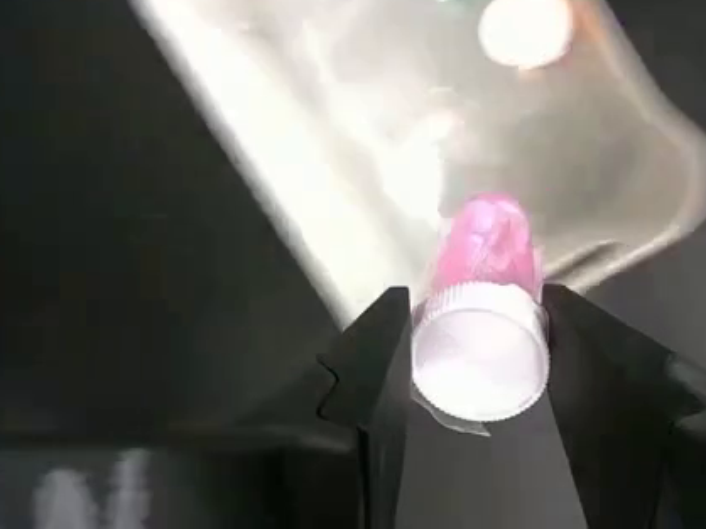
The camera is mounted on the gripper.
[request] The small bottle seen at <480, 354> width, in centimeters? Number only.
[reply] 2.1
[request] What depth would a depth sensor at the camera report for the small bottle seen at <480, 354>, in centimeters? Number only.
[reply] 9.5
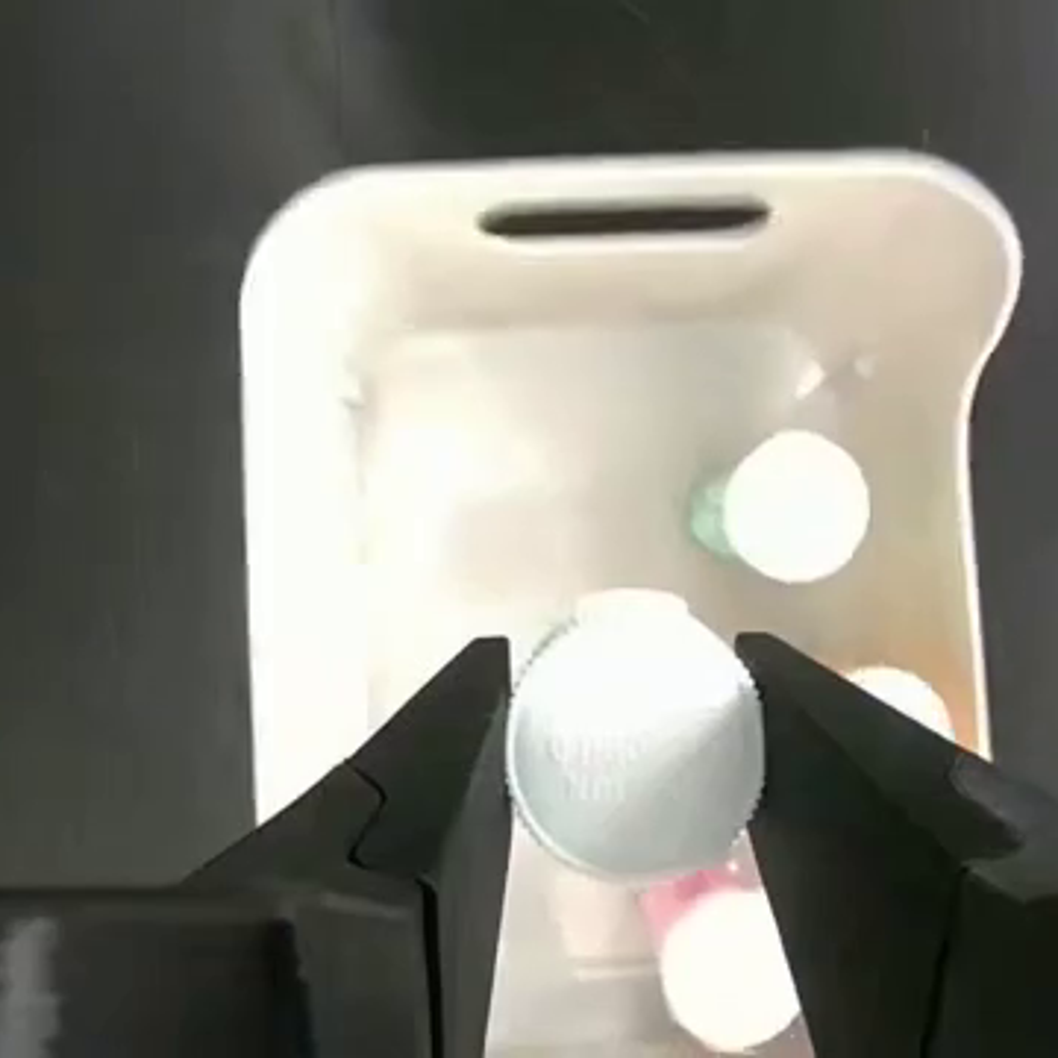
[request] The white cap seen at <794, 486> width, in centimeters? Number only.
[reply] 2.9
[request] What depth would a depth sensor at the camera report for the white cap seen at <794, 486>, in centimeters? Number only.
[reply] 17.9
